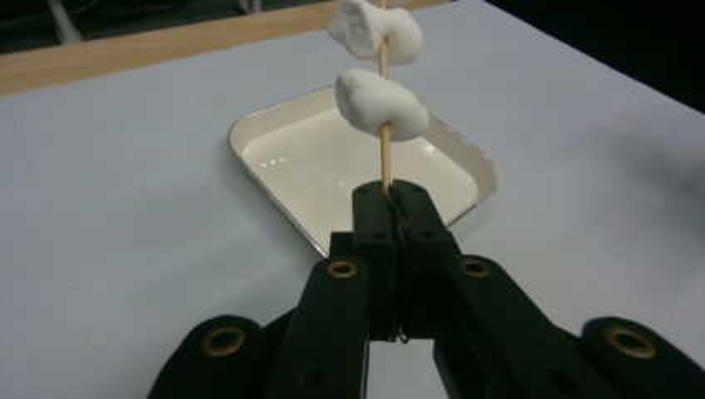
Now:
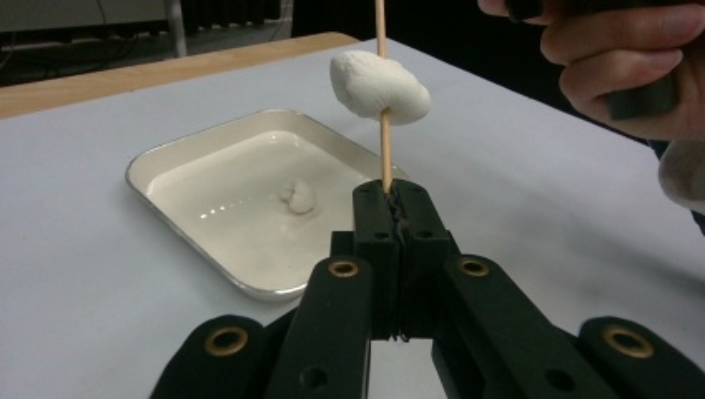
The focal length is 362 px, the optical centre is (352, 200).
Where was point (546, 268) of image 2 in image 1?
[628, 276]
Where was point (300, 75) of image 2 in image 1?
hidden
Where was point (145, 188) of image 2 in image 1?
[242, 152]
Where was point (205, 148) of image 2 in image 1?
[296, 115]
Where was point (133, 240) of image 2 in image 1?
[234, 200]
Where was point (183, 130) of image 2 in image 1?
[274, 93]
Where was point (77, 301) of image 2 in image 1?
[191, 252]
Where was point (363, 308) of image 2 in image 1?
on the gripper
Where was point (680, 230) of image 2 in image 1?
out of view
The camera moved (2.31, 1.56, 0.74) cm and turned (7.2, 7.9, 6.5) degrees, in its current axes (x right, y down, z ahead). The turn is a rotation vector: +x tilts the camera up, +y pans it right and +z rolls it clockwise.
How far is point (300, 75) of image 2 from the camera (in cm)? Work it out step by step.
In image 1: hidden, so can't triangulate
Depth by eye: about 42.0 cm
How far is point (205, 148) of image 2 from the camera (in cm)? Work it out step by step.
In image 1: (296, 115)
Lens distortion: small
Corrected for the turn = (296, 115) rotated by (-7.2, -7.9, -6.5) degrees = (238, 170)
Shift in x = 238 - 205 = 33 px
Pixels from centre = 238 - 352 = -114 px
Depth = (focal length * move right - pixels from centre * move ahead) / shift = (362 * 2.31 - (-114) * 0.74) / 33 = (836.22 - (-84.36)) / 33 = 920.58 / 33 = 27.9 cm
